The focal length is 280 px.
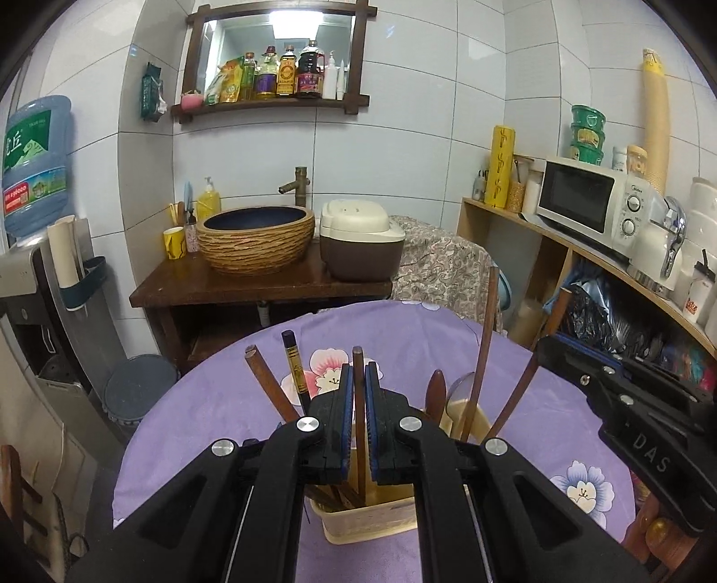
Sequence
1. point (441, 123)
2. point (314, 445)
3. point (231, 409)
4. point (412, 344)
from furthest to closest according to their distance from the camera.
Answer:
point (441, 123) > point (412, 344) > point (231, 409) > point (314, 445)

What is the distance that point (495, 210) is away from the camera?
3.184 feet

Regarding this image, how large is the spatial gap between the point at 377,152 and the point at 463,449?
1.141m

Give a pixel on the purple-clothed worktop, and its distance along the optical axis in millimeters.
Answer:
[215, 403], 351 millimeters

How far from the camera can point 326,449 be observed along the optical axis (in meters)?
0.074

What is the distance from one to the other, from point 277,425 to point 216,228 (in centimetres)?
73.6

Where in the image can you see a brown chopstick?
(358,359)

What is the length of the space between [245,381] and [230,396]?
0.037 metres

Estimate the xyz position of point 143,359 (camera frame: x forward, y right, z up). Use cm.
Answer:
(71.6, -74.3, -19.9)

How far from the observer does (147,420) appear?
0.957 feet

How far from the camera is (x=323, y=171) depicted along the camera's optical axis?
1.004m

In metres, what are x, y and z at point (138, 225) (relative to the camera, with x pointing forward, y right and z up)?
(0.643, -0.705, 0.241)

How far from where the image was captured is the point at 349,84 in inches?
32.04

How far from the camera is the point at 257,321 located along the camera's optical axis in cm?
100.2

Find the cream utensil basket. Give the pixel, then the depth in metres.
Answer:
[372,520], 0.154 metres

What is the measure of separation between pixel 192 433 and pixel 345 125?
109.0 cm

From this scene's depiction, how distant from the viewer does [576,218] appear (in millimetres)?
670

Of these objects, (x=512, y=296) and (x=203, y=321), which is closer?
(x=203, y=321)

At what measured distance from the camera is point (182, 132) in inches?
30.33

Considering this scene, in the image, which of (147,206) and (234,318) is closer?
(147,206)
